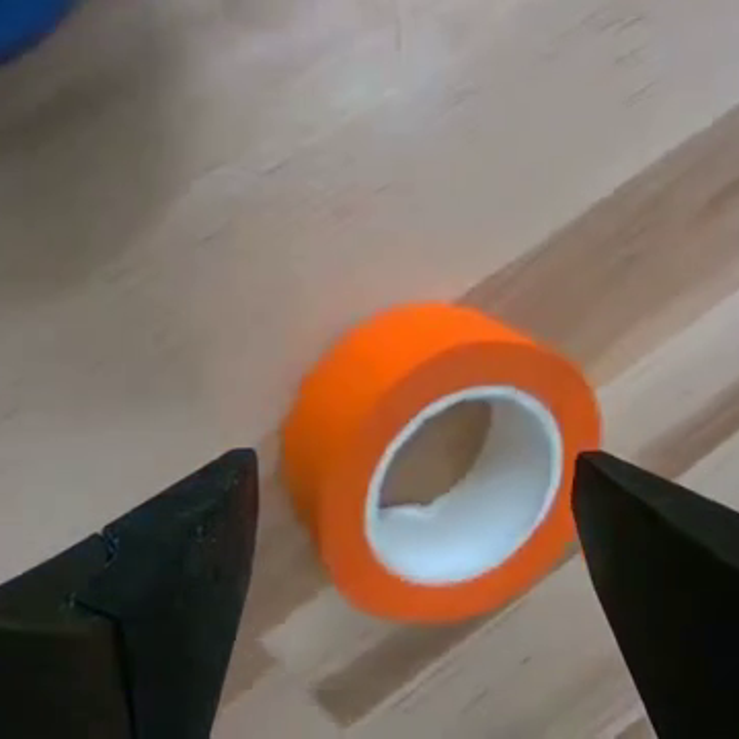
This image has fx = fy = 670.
If the jaws kept going straight ahead, would they pass within 10 millimetres of the roll near (444, 483)? (yes/no)
=> No.
For this image, determine the depth of the roll near (444, 483). [millimeters] Say it as you would aloud.
=> One hundred fifty-five millimetres.
